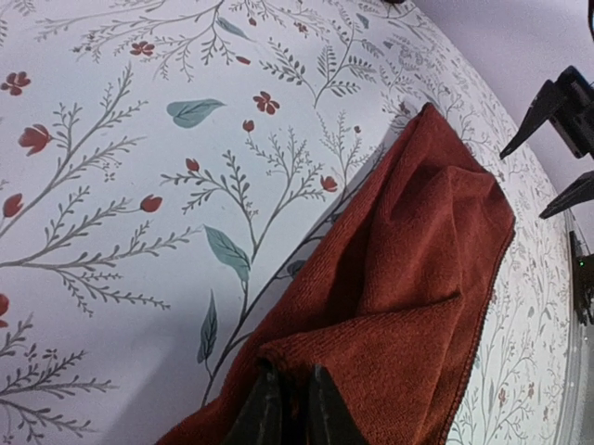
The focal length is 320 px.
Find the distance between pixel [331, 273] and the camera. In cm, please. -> 14.1 cm
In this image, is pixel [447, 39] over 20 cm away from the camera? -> Yes
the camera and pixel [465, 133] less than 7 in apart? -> No
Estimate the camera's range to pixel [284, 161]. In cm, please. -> 16.7 cm
